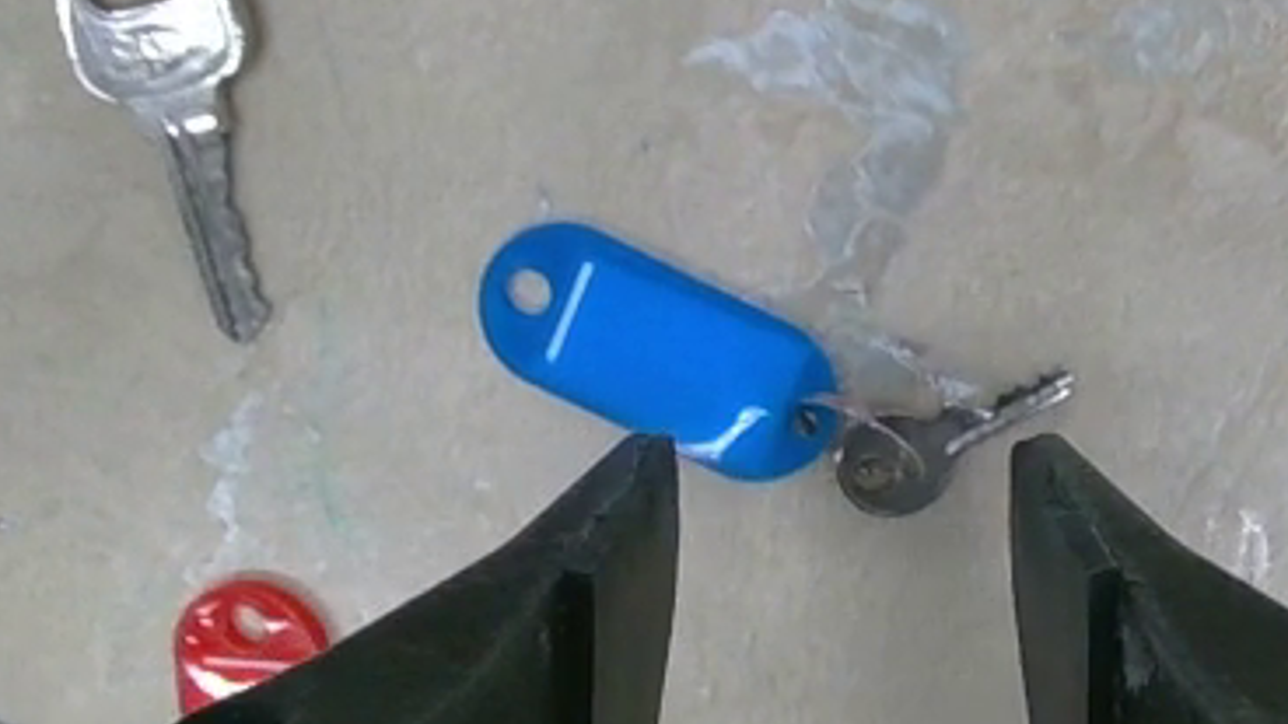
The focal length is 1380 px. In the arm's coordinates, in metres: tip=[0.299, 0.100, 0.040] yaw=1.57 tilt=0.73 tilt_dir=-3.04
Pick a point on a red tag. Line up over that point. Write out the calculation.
Red tag: pixel (250, 631)
Where the gripper would land: (865, 404)
Gap right in the picture ≈ -0.087 m
Gap up in the picture ≈ -0.034 m
Picture right, in the arm's axes = (cos(yaw), sin(yaw)) = (cos(1.57), sin(1.57)) = (0.001, 1.000)
Picture up, in the arm's axes = (-sin(yaw), cos(yaw)) = (-1.000, 0.001)
Move = gap right * picture right + gap up * picture up = -0.087 * (0.001, 1.000) + (-0.034) * (-1.000, 0.001) = (0.034, -0.087) m
Goal = tip + move = (0.299, 0.100) + (0.034, -0.087) = (0.333, 0.013) m
Length of the move = sqrt(0.034^2 + (-0.087)^2) = 0.093 m
Lined up to begin with (within 0.02 m)? 0.093 >= 0.02, so no
